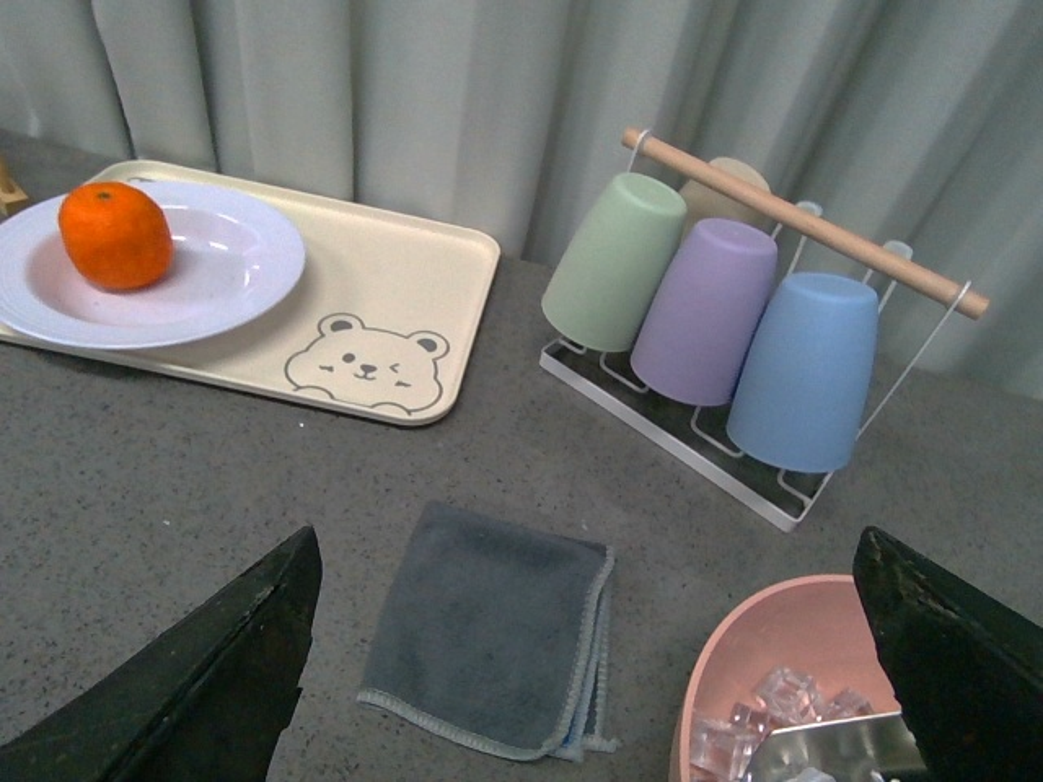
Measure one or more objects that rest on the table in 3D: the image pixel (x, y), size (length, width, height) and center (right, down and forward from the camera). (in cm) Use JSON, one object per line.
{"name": "gray cloth", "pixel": [491, 637], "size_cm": [12.5, 11.8, 2.5], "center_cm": [-1.1, 12.6, 34.7]}

